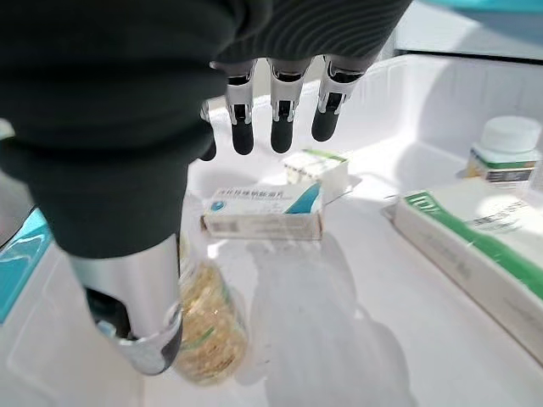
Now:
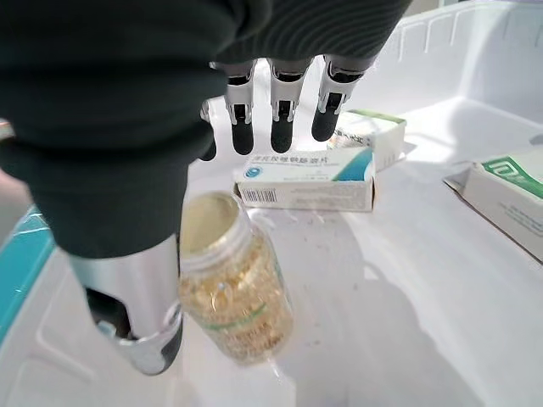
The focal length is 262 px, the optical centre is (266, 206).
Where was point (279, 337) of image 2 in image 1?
[231, 358]
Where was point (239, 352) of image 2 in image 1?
[194, 375]
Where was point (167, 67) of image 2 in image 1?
on the gripper
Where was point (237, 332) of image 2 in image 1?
[188, 356]
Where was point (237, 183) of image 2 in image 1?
[202, 216]
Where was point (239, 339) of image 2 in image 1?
[192, 363]
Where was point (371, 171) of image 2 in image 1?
[317, 205]
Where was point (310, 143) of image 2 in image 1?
[271, 177]
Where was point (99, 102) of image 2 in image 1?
on the gripper
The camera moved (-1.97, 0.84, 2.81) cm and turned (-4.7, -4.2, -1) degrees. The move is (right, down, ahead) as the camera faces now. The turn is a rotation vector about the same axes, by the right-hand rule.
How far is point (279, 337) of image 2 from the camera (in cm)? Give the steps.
Same point in image 1: (231, 358)
Lens distortion: small
Without the rotation = (231, 358) rotated by (4.7, 4.2, 1) degrees = (249, 329)
Disparity in x = 249 − 279 = -30 px
Pixels from centre = 249 − 266 = -17 px
Depth = (focal length × move right − pixels from centre × move ahead) / disparity = (262 × (-1.97) − (-17) × 2.81) / (-30) = (-516.14 − (-47.77)) / (-30) = -468.37 / (-30) = 15.6 cm
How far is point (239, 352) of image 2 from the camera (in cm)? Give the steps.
Same point in image 1: (194, 375)
Lens distortion: small
Without the rotation = (194, 375) rotated by (4.7, 4.2, 1) degrees = (215, 342)
Disparity in x = 215 − 239 = -24 px
Pixels from centre = 215 − 266 = -51 px
Depth = (focal length × move right − pixels from centre × move ahead) / disparity = (262 × (-1.97) − (-51) × 2.81) / (-24) = (-516.14 − (-143.31)) / (-24) = -372.83 / (-24) = 15.5 cm
